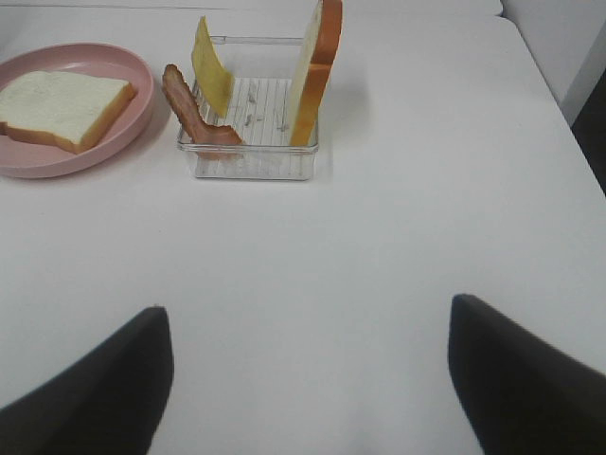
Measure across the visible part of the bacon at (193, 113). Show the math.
Physical size ~ 7.9 cm
Opposite edges: (162, 79), (221, 144)
Apparent size = sqrt((221 - 162)**2 + (144 - 79)**2) = 88 px
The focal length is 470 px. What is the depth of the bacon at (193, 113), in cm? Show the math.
Distance = focal length * physical size / apparent size = 470 * 7.9 / 88 = 42.2 cm
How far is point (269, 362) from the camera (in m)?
0.354
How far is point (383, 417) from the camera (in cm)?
32.9
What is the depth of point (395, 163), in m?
0.490
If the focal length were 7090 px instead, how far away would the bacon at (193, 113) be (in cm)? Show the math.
Distance = focal length * physical size / apparent size = 7090 * 7.9 / 88 = 636.5 cm
